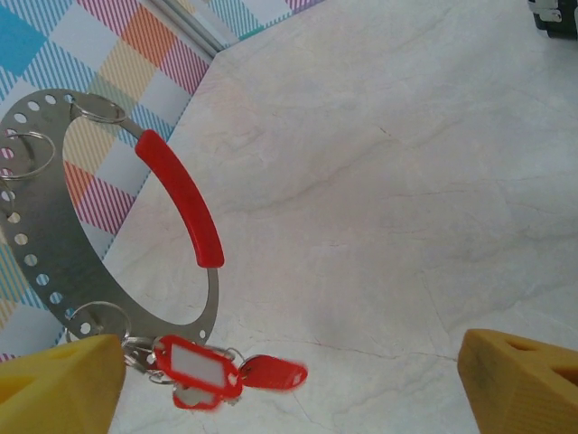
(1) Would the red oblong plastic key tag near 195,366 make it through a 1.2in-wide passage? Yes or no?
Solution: yes
